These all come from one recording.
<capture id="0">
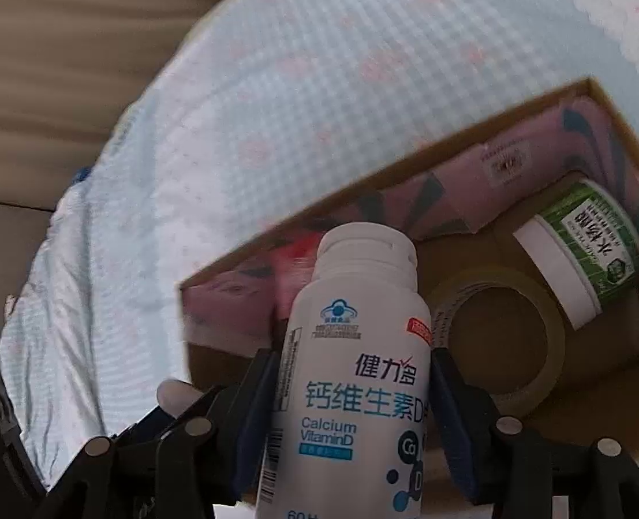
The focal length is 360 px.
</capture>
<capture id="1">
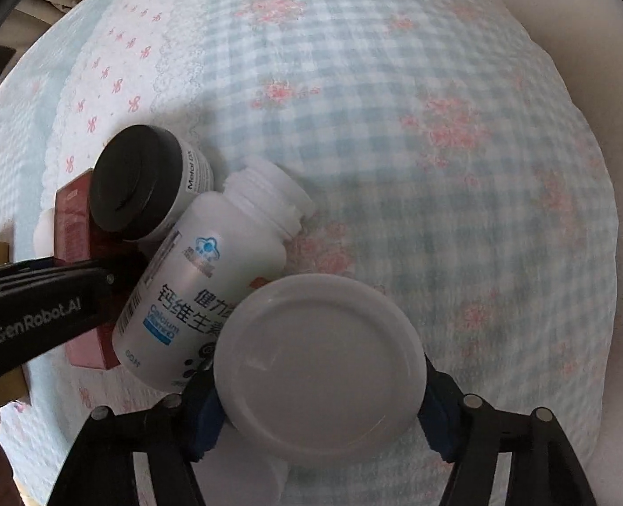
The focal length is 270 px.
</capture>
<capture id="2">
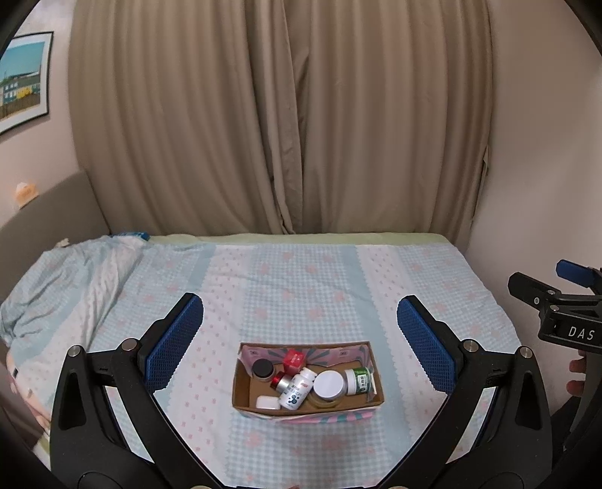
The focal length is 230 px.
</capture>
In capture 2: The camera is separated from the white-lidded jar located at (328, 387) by 16.6in.
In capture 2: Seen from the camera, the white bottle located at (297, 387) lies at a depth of 16.7in.
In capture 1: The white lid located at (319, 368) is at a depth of 3.0in.
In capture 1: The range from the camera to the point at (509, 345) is 4.4in.
